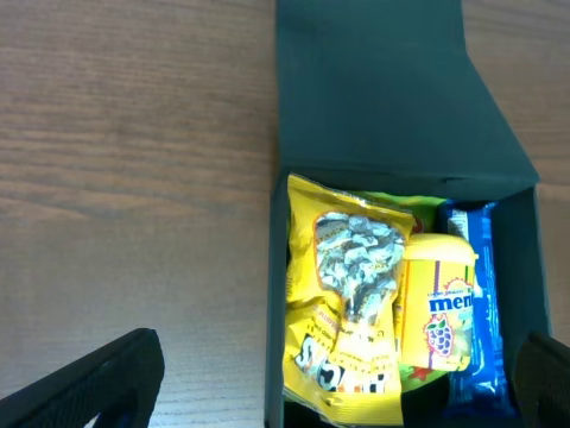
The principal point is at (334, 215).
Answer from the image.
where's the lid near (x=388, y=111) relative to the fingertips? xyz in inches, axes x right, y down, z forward (1.7, -4.6, 8.3)
